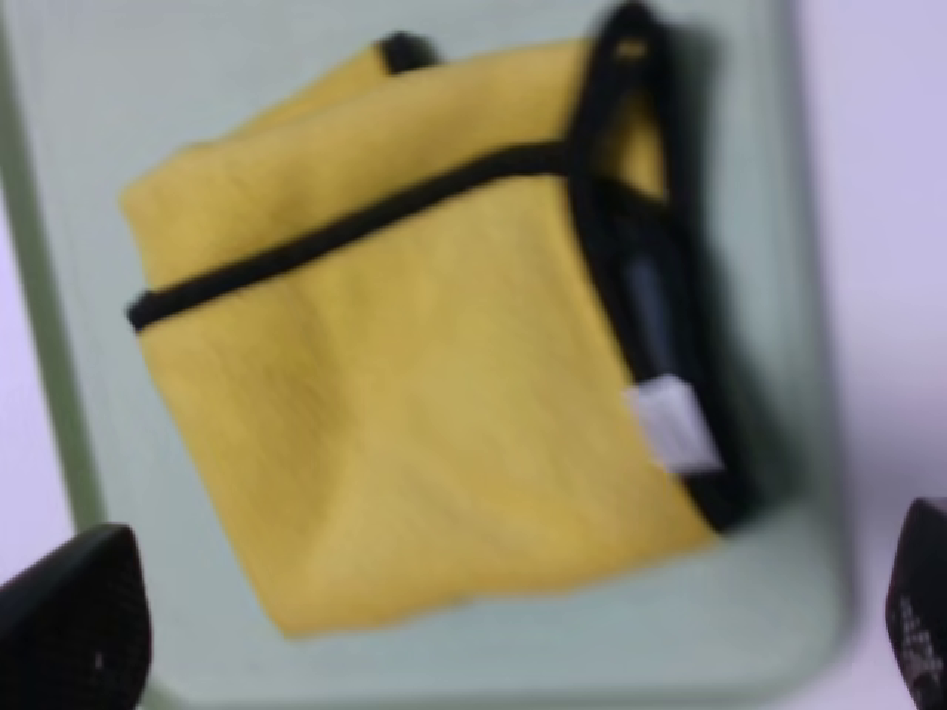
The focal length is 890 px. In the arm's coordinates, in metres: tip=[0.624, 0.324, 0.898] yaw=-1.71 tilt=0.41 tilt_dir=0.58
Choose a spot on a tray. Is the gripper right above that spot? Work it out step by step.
Tray: at (113, 82)
Spot straight below the gripper: (618, 427)
Error right in the picture ≈ -0.181 m
Error up in the picture ≈ 0.108 m
Picture right, in the arm's axes = (cos(yaw), sin(yaw)) = (cos(-1.71), sin(-1.71)) = (-0.139, -0.990)
Picture up, in the arm's axes = (-sin(yaw), cos(yaw)) = (0.990, -0.139)
Move = error right * picture right + error up * picture up = -0.181 * (-0.139, -0.990) + 0.108 * (0.990, -0.139) = (0.132, 0.164) m
Target = tip + move = (0.624, 0.324) + (0.132, 0.164) = (0.756, 0.488) m
Distance to move = sqrt(0.132^2 + 0.164^2) = 0.211 m
Lined up (within 0.02 m)? 0.211 >= 0.02, so no
